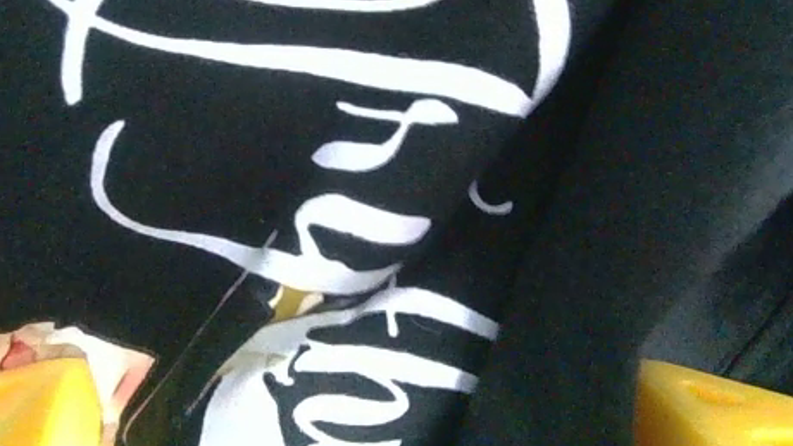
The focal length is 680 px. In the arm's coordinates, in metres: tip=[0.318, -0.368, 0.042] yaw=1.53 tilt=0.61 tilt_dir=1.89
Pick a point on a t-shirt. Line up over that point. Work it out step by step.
T-shirt: at (402, 83)
Going straight down, the gripper lands at: (327, 379)
Gap right in the image ≈ 0.007 m
Gap up in the image ≈ 0.043 m
Image right, in the arm's axes = (cos(yaw), sin(yaw)) = (cos(1.53), sin(1.53)) = (0.041, 0.999)
Image up, in the arm's axes = (-sin(yaw), cos(yaw)) = (-0.999, 0.041)
Move = gap right · image right + gap up · image up = 0.007 · (0.041, 0.999) + 0.043 · (-0.999, 0.041) = (-0.043, 0.009) m
New position = tip + move = (0.318, -0.368) + (-0.043, 0.009) = (0.275, -0.359) m
Distance to move = √((-0.043)² + 0.009²) = 0.044 m
Already lined up (within 0.02 m)? 0.044 ≥ 0.02, so no
